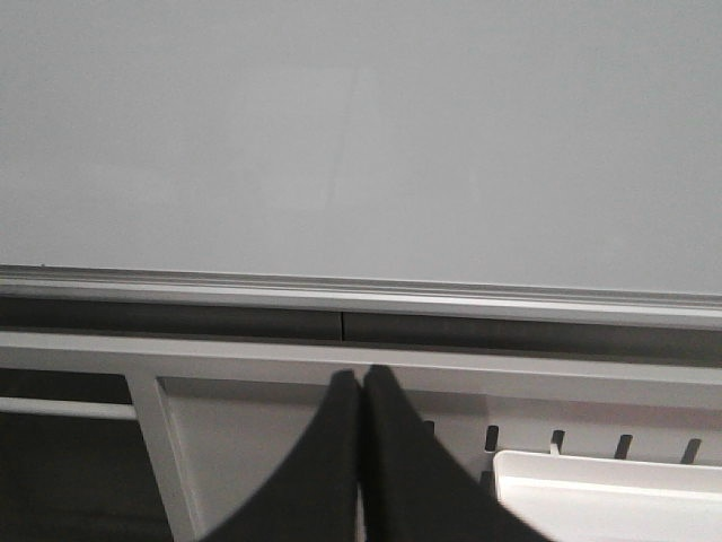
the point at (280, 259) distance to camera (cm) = 30
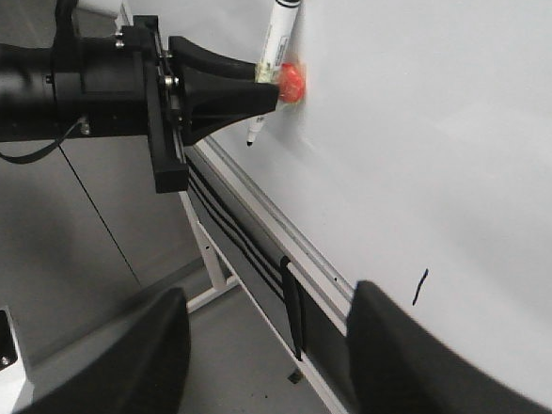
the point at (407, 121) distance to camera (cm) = 25
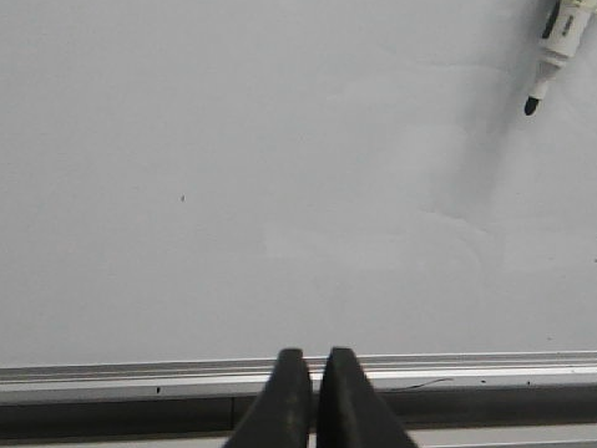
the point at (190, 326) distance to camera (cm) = 30
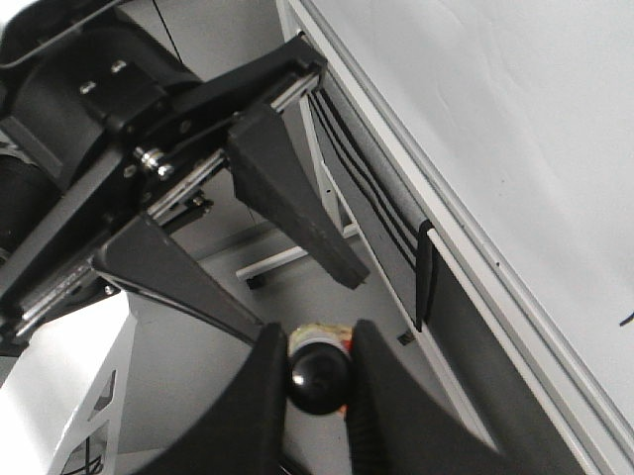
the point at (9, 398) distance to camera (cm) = 53
